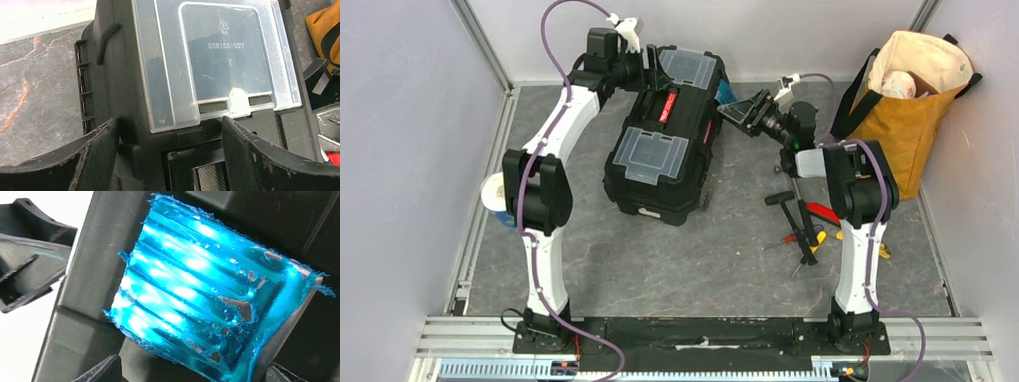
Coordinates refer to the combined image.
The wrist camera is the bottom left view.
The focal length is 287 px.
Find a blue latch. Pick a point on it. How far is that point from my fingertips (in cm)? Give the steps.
Where the fingertips would meet: pixel (186, 362), depth ≈ 14.9 cm
Blue latch: pixel (214, 313), depth ≈ 10.4 cm
Forward = object depth − fingertip depth = 10.4 − 14.9 = -4.5 cm
Right of the fingertips ≈ 1.1 cm
Down from the fingertips ≈ -2.3 cm
Distance = √(forward² + right² + down²) = √((-4.5)² + 1.1² + (-2.3)²) = 5.2 cm
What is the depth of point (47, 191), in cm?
68.1
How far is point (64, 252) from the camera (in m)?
0.235
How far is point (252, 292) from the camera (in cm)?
9.8
